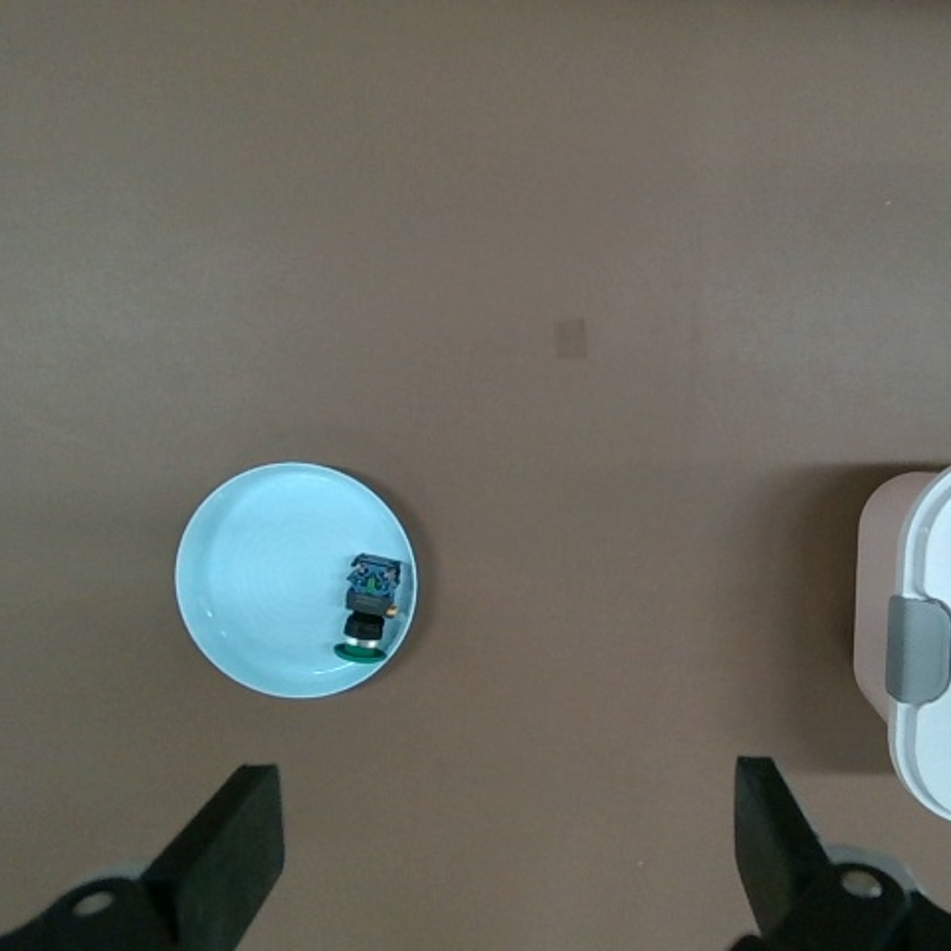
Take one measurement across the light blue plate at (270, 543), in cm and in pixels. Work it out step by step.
True size ~ 18.1 cm
Edges: (297, 464), (297, 696)
Size in pixels = 696 - 464 = 232 px
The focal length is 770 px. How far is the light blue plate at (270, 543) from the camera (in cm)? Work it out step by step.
Depth = focal length * true size / size in pixels = 770 * 18.1 / 232 = 60.1 cm
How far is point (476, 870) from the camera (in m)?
0.633
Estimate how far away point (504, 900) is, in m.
0.636
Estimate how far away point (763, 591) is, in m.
0.612
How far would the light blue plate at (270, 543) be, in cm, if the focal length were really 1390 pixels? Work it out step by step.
Depth = focal length * true size / size in pixels = 1390 * 18.1 / 232 = 108.4 cm
